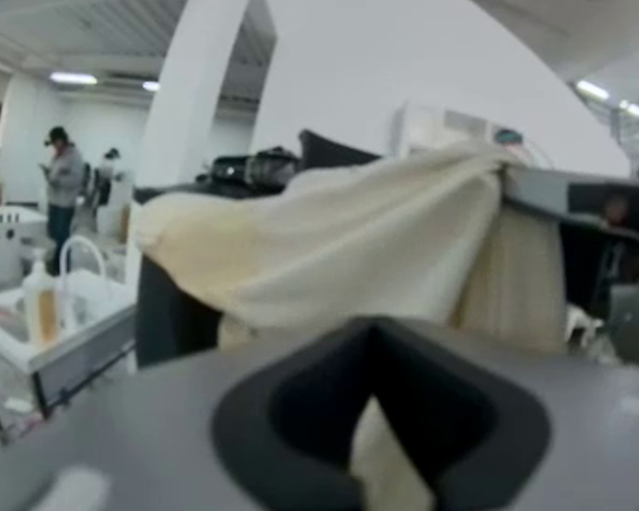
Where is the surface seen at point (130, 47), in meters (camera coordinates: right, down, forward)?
(-2.630, -2.497, 2.729)

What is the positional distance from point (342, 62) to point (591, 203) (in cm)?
233.8

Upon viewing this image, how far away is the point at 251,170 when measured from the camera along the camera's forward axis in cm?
81.0

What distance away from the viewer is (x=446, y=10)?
1730 millimetres

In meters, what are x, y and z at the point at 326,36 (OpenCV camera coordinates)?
(-0.003, -1.783, 1.846)

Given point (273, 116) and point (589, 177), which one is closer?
point (589, 177)

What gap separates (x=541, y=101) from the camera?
1.886 m

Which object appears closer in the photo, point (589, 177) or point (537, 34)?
point (589, 177)

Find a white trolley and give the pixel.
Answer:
[38, 355]

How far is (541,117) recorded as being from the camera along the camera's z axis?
6.309 feet

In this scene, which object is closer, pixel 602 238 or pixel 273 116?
pixel 602 238

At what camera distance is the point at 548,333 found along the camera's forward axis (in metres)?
0.147

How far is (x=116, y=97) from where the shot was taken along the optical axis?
3.856m

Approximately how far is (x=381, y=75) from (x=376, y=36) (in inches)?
14.97

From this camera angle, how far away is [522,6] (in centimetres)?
325.2

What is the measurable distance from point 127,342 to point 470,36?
3293 mm

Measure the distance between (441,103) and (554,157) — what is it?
1.316 m

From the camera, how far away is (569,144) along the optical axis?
1969 millimetres
